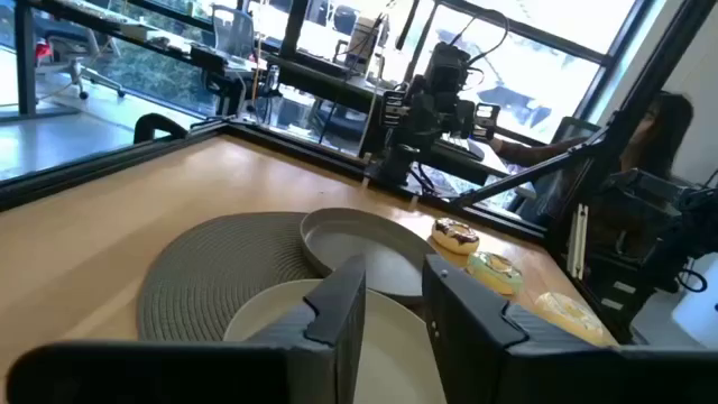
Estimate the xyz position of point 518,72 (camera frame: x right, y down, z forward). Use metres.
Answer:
(1.429, -1.217, 3.292)

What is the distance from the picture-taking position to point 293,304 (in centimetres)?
33.4

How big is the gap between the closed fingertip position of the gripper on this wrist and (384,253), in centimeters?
41.6

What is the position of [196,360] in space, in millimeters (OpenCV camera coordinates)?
(-16, 15, 34)

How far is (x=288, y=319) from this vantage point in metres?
0.07

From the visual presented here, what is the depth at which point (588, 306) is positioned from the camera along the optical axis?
0.62 m

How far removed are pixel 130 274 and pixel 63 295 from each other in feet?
0.16

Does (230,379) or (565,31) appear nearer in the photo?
(230,379)

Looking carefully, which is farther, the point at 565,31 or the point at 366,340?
the point at 565,31

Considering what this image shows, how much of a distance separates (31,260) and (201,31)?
11.125 ft

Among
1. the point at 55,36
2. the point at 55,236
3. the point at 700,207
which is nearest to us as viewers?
the point at 55,236

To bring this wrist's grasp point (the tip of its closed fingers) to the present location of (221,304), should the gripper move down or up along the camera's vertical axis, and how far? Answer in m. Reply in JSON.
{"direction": "down", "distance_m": 0.068}

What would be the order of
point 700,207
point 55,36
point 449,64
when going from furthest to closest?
point 55,36, point 700,207, point 449,64

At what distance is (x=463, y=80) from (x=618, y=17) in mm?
3615

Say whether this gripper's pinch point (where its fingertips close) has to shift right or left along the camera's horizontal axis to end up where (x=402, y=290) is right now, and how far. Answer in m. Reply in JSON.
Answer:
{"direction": "right", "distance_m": 0.039}

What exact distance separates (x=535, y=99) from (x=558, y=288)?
323.3 cm

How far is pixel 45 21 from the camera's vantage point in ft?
8.08

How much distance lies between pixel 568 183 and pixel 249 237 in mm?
728

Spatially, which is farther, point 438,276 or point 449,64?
point 449,64

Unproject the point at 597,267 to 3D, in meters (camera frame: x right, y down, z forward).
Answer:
(0.561, 0.148, 0.859)

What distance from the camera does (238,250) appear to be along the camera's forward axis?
1.308 feet

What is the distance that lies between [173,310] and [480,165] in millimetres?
913

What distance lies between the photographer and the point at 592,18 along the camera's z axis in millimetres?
3142

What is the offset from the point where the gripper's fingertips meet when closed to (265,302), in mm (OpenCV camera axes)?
(-93, 64, 201)

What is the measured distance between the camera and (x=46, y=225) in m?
0.34

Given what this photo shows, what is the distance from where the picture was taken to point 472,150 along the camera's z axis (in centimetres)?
113.6

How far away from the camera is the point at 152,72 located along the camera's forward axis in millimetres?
3154
